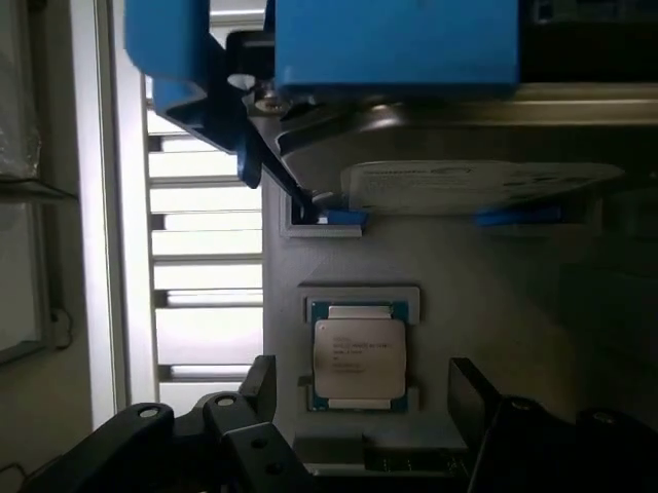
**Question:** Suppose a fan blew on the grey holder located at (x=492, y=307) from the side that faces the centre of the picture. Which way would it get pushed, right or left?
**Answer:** Right.

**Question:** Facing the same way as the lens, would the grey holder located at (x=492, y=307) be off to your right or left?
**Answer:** Right.

